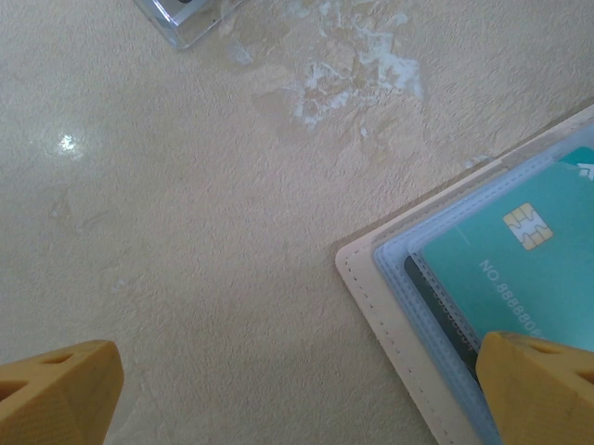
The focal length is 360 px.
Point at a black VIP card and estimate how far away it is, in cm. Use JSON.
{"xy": [455, 334], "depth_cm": 10.0}
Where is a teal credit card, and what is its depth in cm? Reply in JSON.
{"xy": [514, 264], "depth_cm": 9.6}
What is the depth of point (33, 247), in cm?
12.8
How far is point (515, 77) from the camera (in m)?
0.11
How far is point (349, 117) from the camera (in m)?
0.12
